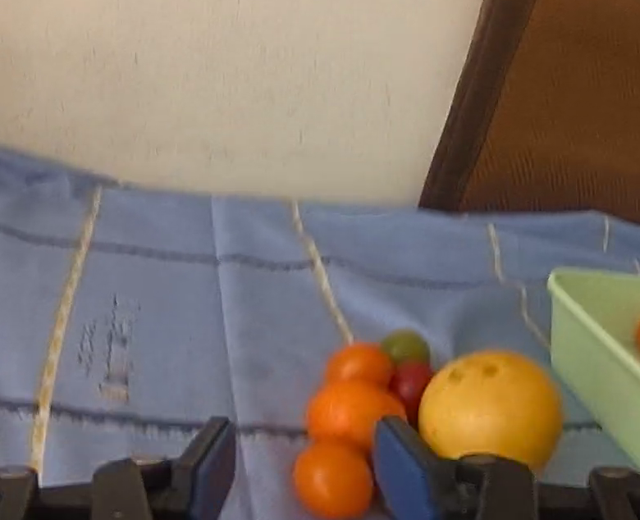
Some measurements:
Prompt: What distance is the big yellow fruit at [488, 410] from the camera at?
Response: 22.8 cm.

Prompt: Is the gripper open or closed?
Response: The gripper is open.

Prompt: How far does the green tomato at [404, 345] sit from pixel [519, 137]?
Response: 27.6 cm.

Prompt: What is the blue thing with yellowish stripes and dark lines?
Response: A piece of cloth

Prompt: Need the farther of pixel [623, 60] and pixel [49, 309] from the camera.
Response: Pixel [623, 60].

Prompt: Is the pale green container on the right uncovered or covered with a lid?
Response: Uncovered

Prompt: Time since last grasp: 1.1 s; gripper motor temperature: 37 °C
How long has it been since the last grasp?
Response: 1.1 s

